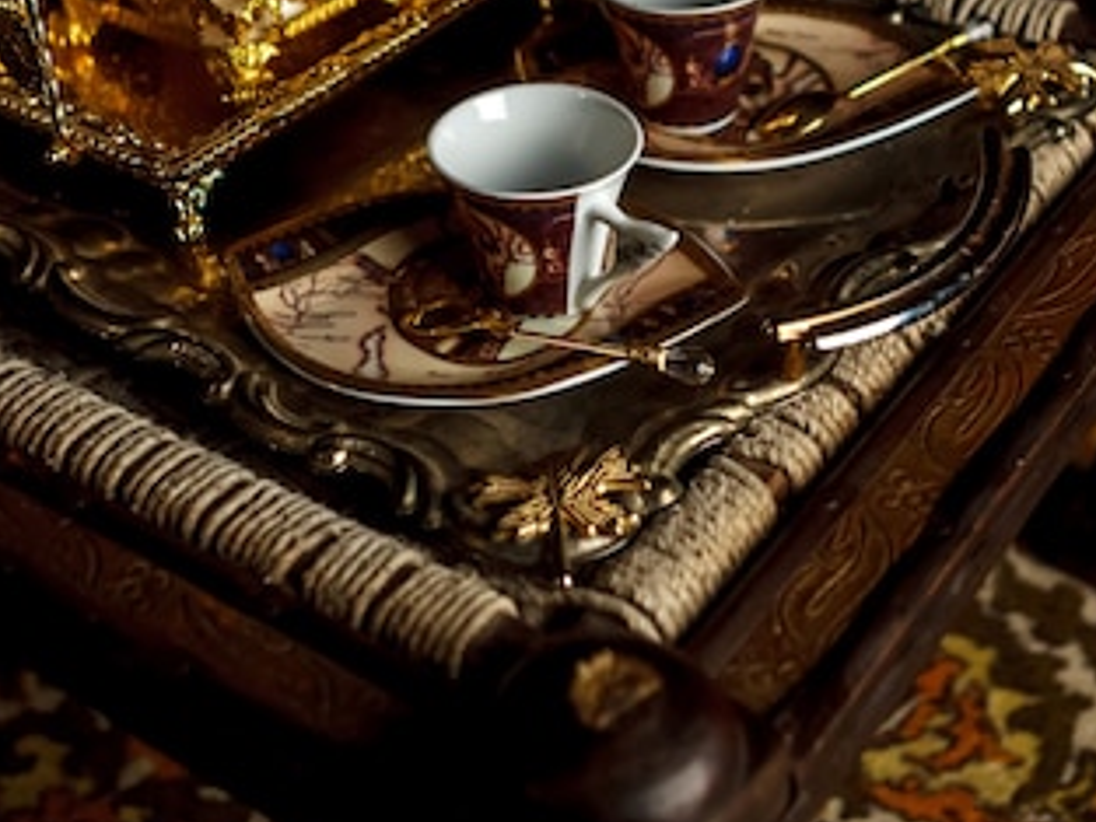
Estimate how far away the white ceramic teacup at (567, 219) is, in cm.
64.8
